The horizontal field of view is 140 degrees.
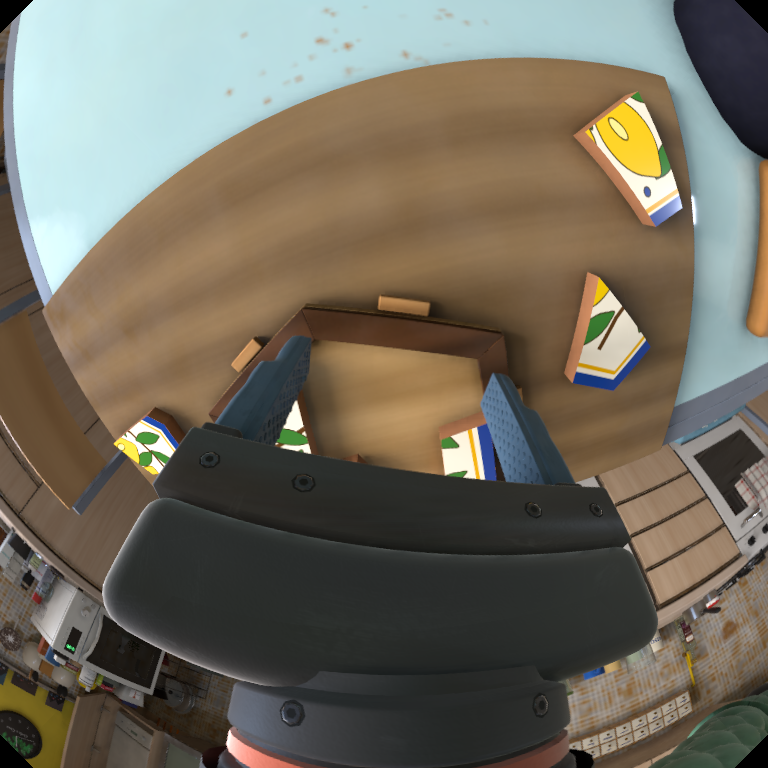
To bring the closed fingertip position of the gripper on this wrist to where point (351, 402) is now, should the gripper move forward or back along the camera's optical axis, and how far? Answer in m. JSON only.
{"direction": "forward", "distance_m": 0.047}

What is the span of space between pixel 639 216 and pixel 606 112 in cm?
6.7

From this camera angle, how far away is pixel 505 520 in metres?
0.058

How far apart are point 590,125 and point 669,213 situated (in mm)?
73

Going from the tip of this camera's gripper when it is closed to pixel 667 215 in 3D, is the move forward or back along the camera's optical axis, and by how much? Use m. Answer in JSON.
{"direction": "back", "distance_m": 0.039}

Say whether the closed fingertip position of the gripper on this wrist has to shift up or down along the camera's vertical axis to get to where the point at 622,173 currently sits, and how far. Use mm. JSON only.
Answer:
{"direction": "up", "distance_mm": 109}

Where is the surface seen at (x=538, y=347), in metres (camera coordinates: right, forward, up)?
(0.097, 0.180, 0.023)

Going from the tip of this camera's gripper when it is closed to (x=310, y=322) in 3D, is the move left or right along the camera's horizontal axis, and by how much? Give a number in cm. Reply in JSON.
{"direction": "left", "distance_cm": 4.9}

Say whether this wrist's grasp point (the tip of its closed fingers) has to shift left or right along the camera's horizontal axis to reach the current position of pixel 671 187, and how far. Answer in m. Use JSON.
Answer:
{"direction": "right", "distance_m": 0.165}

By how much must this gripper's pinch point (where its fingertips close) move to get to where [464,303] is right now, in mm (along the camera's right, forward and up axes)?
(37, 16, 40)

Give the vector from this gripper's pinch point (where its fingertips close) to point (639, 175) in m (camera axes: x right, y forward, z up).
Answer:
(0.135, -0.047, 0.111)

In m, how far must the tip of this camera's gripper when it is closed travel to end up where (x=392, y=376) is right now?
0.036

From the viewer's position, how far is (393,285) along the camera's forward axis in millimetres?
165

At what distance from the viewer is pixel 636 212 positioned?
126 millimetres

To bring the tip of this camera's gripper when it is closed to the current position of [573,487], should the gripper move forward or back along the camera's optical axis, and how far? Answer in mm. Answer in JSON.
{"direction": "back", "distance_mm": 83}

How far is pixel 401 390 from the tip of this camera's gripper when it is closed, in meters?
0.042

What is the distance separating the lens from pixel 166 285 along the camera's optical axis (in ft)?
0.540

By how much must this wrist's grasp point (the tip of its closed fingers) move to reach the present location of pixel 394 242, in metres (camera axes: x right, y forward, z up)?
(-0.003, 0.000, 0.068)

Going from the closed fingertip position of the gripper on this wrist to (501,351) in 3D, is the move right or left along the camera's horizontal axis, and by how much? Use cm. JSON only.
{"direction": "right", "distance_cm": 5.9}

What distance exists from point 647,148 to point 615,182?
0.033 meters
